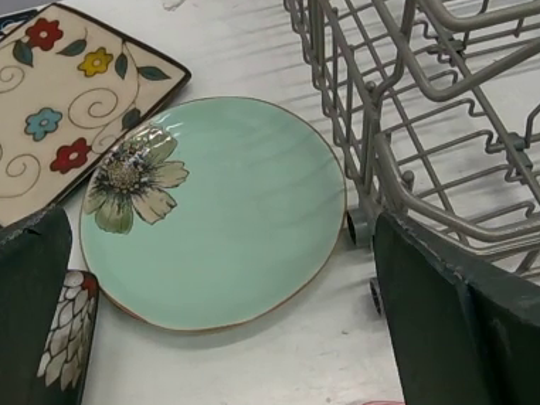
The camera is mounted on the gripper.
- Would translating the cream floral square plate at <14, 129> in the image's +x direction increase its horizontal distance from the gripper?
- No.
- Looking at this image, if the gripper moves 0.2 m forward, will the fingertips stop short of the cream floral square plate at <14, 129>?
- Yes.
